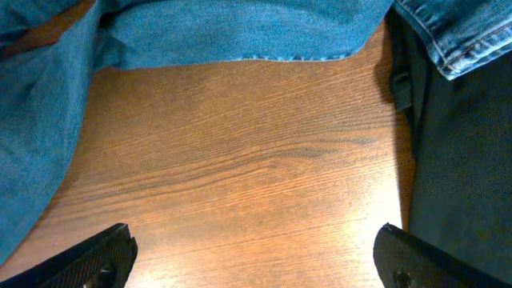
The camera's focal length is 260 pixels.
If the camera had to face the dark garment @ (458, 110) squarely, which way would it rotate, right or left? right
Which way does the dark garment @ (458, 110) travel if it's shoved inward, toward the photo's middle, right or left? left
